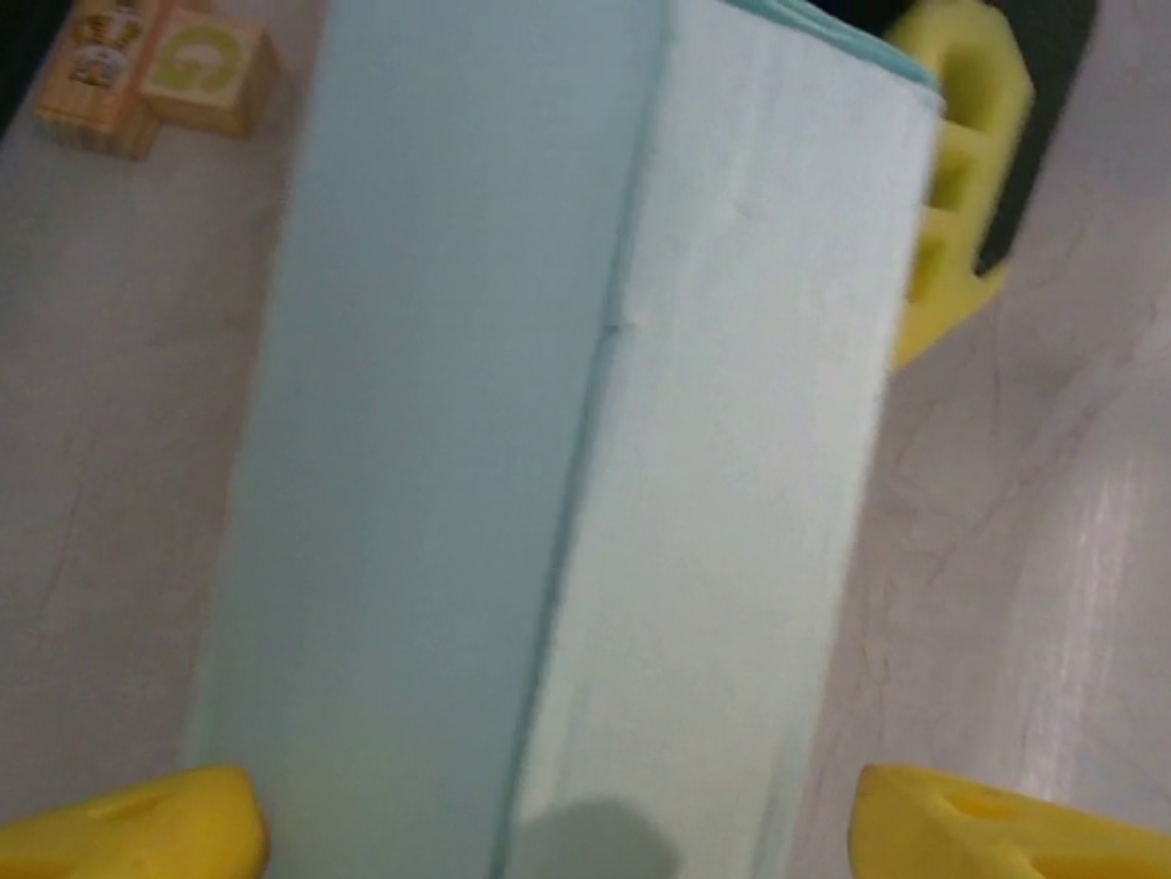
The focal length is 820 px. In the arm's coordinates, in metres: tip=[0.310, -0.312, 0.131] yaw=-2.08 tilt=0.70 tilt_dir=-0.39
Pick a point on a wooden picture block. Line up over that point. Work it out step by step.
Wooden picture block: pixel (213, 63)
Where the gripper would land: (550, 814)
Offset right in the image ≈ -0.104 m
Offset up in the image ≈ 0.193 m
Image right, in the arm's axes = (cos(yaw), sin(yaw)) = (cos(-2.08), sin(-2.08)) = (-0.487, -0.873)
Image up, in the arm's axes = (-sin(yaw), cos(yaw)) = (0.873, -0.487)
Move = offset right × image right + offset up × image up = -0.104 × (-0.487, -0.873) + 0.193 × (0.873, -0.487) = (0.219, -0.003) m
Target = tip + move = (0.310, -0.312) + (0.219, -0.003) = (0.529, -0.315) m
Length of the move = √(0.219² + (-0.003)²) = 0.219 m
Lined up to begin with (within 0.02 m)? 0.219 ≥ 0.02, so no
